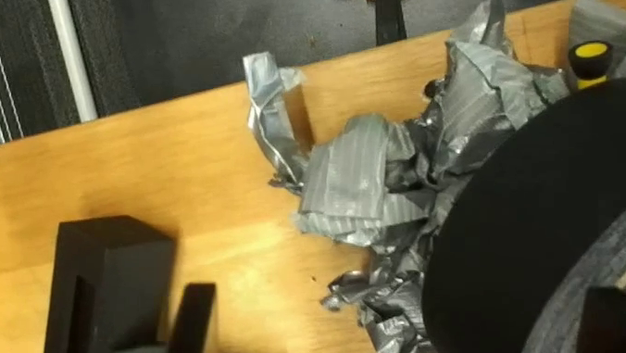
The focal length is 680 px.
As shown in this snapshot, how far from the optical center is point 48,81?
3.761 ft

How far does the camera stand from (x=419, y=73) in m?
0.304

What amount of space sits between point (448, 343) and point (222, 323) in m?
0.144

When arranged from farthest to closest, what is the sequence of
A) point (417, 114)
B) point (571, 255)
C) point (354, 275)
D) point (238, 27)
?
point (238, 27)
point (417, 114)
point (354, 275)
point (571, 255)

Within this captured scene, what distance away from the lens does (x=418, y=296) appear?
0.903 feet

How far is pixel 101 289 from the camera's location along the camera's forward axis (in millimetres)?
303

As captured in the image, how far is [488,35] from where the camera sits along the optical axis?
25.3cm

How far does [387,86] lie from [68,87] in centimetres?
94.6

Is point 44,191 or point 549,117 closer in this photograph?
point 549,117

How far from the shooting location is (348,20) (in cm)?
82.5

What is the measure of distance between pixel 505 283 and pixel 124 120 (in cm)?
20.9

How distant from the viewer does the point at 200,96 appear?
0.329 metres

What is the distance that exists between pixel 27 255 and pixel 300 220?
182 mm

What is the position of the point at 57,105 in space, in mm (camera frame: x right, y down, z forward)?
(-437, -122, 1150)

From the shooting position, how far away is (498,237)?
0.701 ft

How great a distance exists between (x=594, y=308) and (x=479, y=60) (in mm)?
118

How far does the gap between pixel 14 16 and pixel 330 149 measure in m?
1.052

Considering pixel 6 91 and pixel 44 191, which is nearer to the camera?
pixel 44 191

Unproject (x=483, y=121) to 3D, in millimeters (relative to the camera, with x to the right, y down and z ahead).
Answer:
(61, -19, 248)

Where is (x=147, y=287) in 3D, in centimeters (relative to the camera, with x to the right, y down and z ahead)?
(-8.1, 5.4, 32.6)

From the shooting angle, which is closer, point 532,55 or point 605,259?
point 605,259

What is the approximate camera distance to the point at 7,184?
0.356 metres

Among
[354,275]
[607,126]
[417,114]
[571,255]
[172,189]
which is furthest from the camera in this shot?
[172,189]
